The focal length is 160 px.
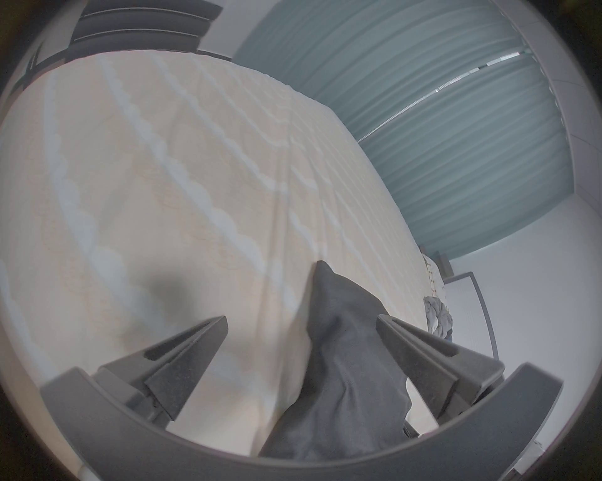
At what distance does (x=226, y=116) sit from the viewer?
0.157m

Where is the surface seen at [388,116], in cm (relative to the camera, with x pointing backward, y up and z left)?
(-105.5, 104.5, -75.0)

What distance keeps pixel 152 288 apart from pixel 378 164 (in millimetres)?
1670

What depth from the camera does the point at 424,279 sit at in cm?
86.1

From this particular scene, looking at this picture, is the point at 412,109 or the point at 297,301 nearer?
the point at 297,301

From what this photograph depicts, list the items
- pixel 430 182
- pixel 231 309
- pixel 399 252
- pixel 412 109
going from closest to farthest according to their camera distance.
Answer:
pixel 231 309, pixel 399 252, pixel 412 109, pixel 430 182

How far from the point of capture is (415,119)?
975 mm

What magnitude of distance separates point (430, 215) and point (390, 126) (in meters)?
0.964

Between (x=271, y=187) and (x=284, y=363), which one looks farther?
(x=271, y=187)

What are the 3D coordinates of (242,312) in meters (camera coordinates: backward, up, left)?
(-0.099, -0.047, 0.038)

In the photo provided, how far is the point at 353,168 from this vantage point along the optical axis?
50.6 cm

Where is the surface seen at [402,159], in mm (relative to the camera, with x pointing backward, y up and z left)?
(-1221, 726, -924)

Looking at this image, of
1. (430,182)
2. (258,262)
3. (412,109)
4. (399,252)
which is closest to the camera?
(258,262)

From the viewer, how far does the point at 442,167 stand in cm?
108.5

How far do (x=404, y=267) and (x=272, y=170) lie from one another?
0.551 meters

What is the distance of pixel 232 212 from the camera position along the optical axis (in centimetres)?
12.3

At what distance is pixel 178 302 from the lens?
7.5 cm

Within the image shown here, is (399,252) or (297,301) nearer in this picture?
(297,301)

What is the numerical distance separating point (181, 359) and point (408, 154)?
5.622 ft

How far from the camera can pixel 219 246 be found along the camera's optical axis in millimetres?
105

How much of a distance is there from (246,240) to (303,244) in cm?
6.4

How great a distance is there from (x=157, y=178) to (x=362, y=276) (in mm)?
278

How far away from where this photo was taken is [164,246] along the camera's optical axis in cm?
7.9
